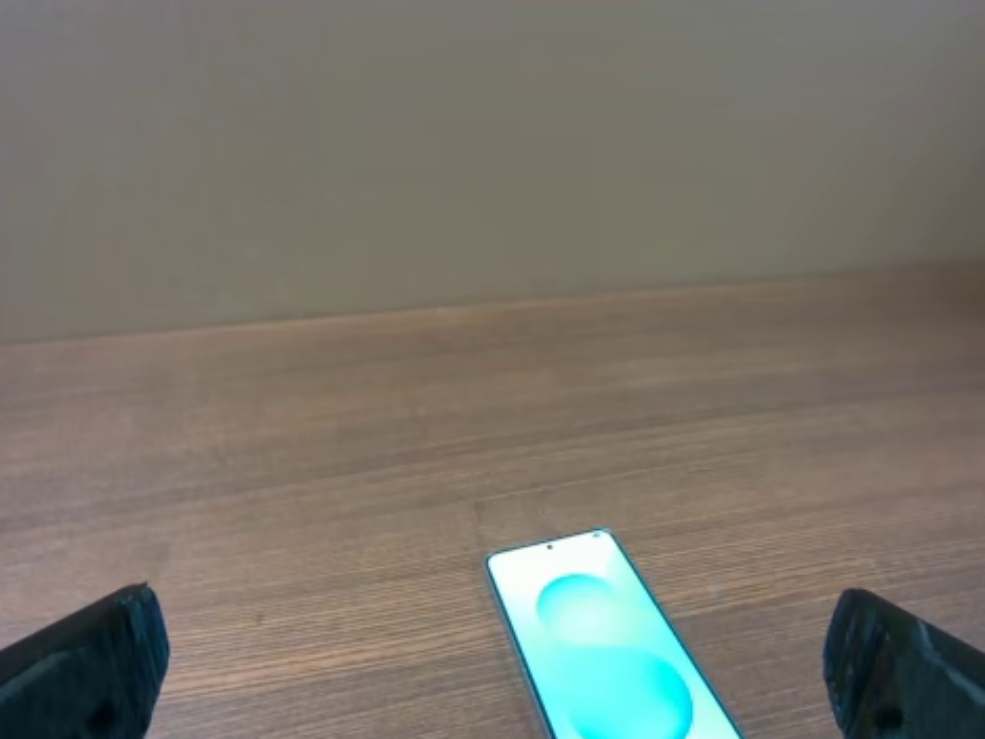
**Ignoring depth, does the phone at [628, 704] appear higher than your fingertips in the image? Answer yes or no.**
No

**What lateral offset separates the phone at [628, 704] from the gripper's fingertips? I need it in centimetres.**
right: 4.9

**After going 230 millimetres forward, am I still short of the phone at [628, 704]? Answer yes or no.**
No

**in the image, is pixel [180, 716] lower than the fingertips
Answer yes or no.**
Yes

